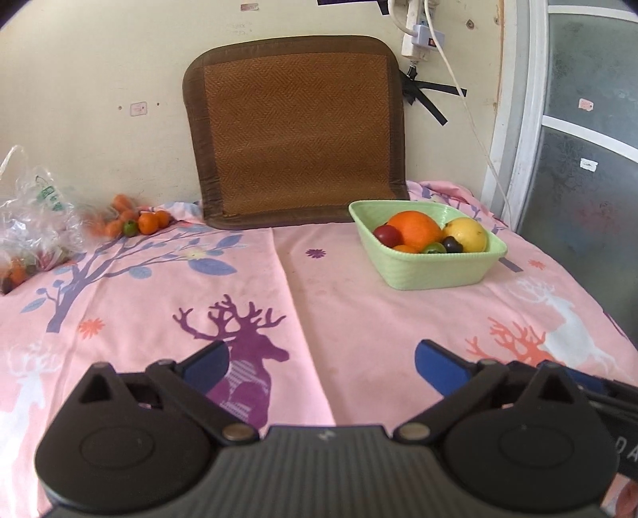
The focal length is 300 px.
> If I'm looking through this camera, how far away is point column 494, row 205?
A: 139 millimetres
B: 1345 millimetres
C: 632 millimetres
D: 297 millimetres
C
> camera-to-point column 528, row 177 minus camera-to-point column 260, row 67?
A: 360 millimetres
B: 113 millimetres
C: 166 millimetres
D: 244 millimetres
B
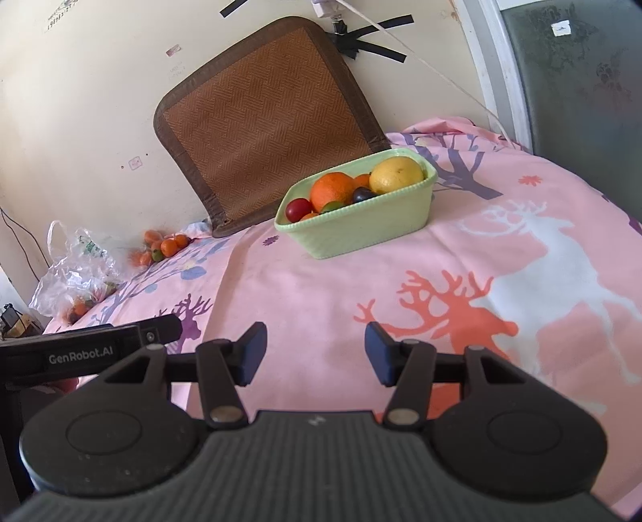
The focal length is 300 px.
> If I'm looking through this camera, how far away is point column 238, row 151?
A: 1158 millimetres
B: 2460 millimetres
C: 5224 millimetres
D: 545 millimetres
D
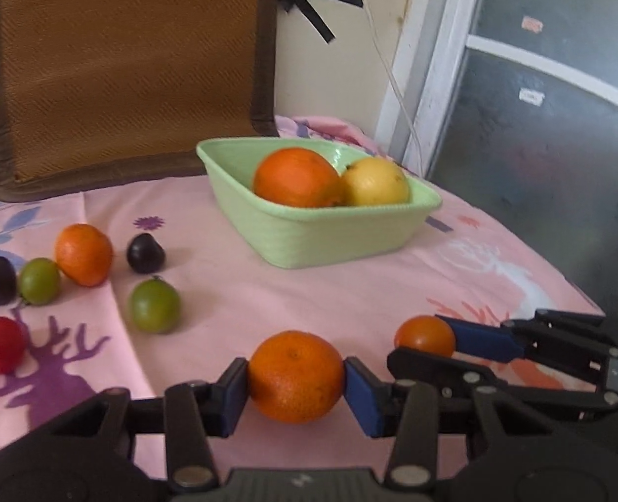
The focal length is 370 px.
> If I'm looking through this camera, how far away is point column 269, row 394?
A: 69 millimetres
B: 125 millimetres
B
